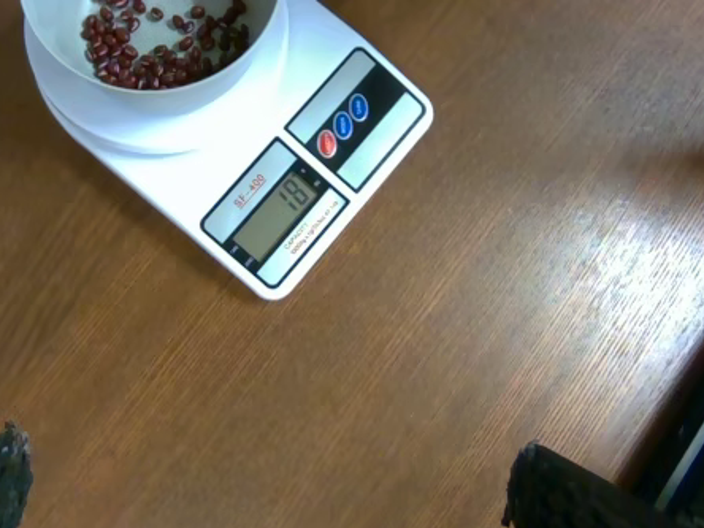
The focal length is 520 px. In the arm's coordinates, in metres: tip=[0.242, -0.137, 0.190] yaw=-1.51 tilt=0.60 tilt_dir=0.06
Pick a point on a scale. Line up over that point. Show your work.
Scale: pixel (300, 140)
Spot straight below the gripper: (273, 395)
Error right in the picture ≈ 0.013 m
Error up in the picture ≈ 0.142 m
Picture right, in the arm's axes = (cos(yaw), sin(yaw)) = (cos(-1.51), sin(-1.51)) = (0.061, -0.998)
Picture up, in the arm's axes = (-sin(yaw), cos(yaw)) = (0.998, 0.061)
Move = error right * picture right + error up * picture up = 0.013 * (0.061, -0.998) + 0.142 * (0.998, 0.061) = (0.143, -0.004) m
Goal = tip + move = (0.242, -0.137) + (0.143, -0.004) = (0.385, -0.141) m
Length of the move = sqrt(0.143^2 + (-0.004)^2) = 0.143 m
Lined up to begin with (within 0.02 m)? 0.143 >= 0.02, so no
